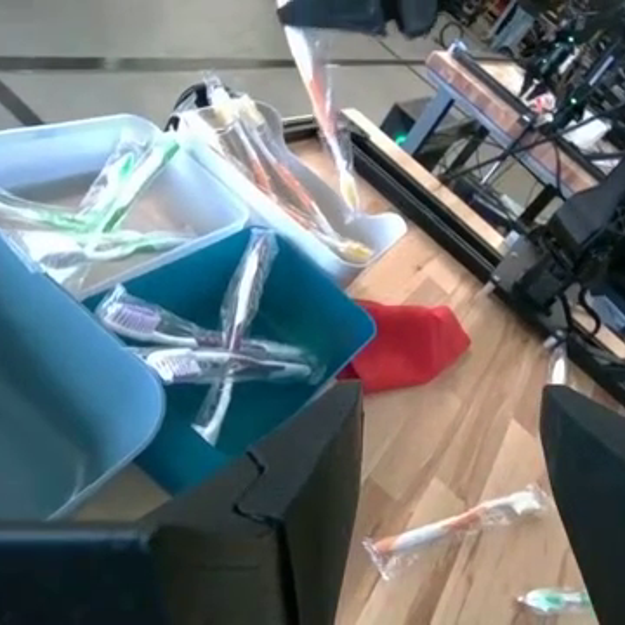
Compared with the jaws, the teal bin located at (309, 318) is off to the left.
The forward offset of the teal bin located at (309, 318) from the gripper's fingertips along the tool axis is 32.8 centimeters.
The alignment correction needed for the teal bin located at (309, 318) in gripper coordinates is 8.3 centimeters to the left and 10.0 centimeters down.
